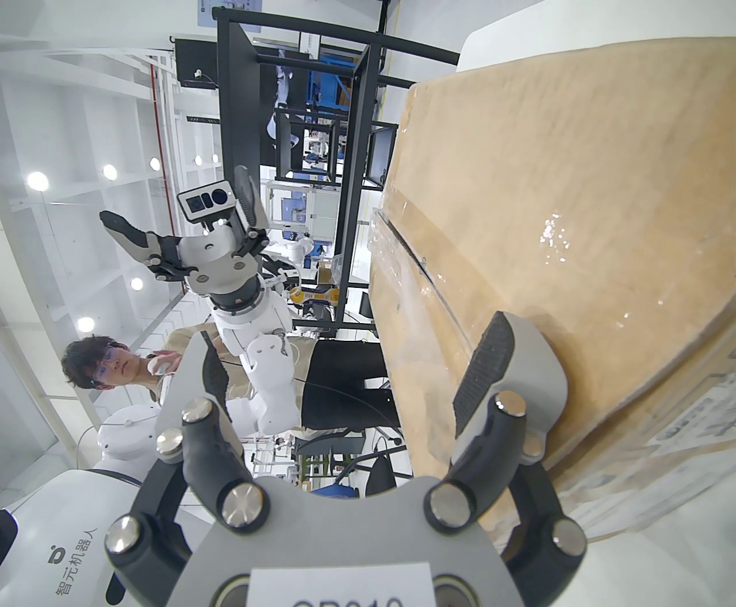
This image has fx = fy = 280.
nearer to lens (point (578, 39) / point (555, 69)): point (555, 69)
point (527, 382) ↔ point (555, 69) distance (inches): 4.4
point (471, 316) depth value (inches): 5.2
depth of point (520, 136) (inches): 4.3
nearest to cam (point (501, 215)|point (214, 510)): point (214, 510)
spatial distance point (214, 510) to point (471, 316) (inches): 4.7
